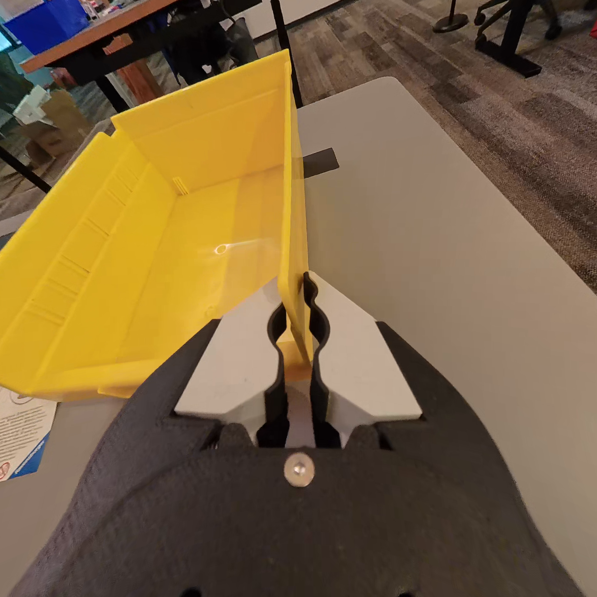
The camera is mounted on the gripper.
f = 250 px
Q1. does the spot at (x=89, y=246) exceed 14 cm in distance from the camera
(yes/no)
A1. yes

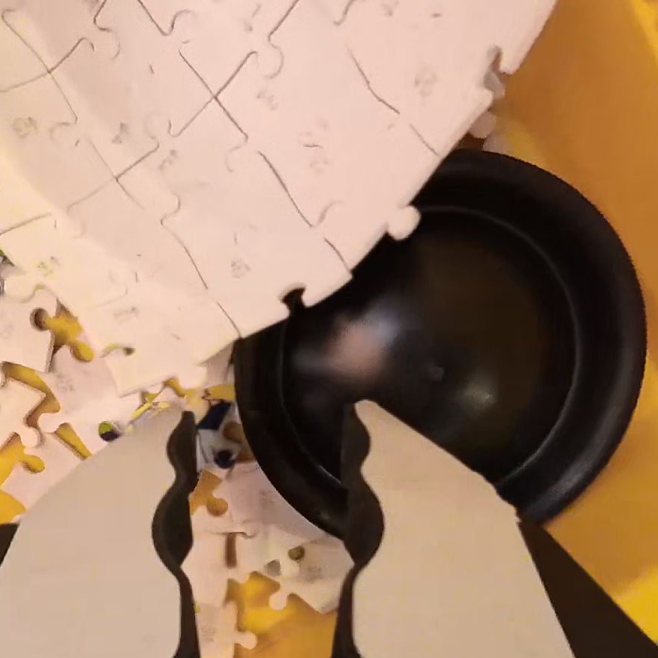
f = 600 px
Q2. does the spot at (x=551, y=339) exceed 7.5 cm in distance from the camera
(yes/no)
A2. yes

